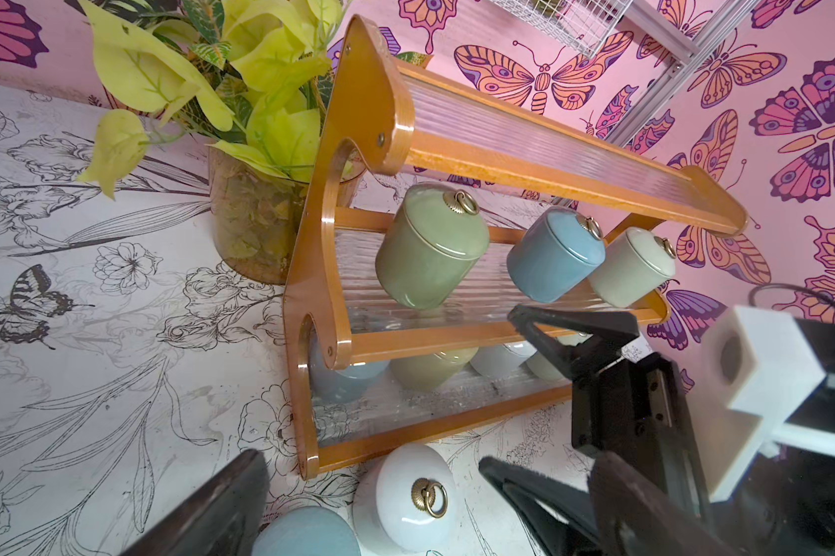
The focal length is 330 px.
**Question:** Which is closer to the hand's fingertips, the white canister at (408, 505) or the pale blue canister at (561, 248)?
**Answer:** the white canister

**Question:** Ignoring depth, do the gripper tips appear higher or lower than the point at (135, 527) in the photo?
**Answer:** higher

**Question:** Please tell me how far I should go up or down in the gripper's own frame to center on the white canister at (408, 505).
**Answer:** 0.179 m down

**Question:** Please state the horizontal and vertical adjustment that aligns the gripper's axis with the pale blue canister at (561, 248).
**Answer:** 0.126 m to the right, then 0.031 m down

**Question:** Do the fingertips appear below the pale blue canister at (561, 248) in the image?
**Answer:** yes

